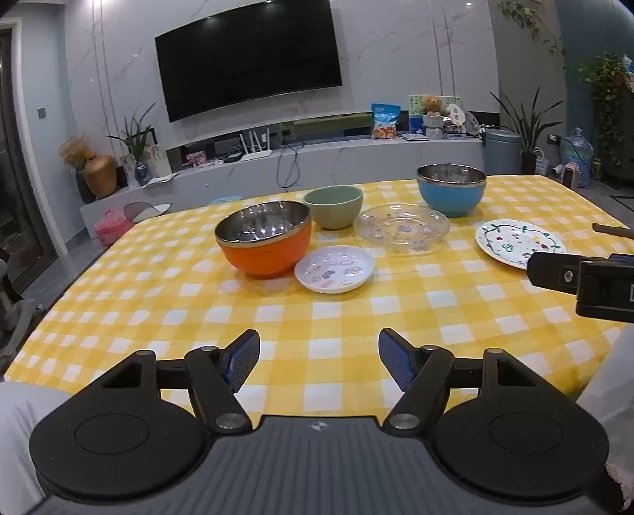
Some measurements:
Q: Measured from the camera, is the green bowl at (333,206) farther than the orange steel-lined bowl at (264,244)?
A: Yes
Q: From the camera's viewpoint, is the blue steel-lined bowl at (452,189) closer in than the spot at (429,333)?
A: No
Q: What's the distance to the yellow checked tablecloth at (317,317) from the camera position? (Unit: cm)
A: 30.4
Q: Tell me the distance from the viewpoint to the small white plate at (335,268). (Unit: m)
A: 0.372
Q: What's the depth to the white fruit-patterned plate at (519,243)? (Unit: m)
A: 0.356
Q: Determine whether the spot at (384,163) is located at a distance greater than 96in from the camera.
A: No
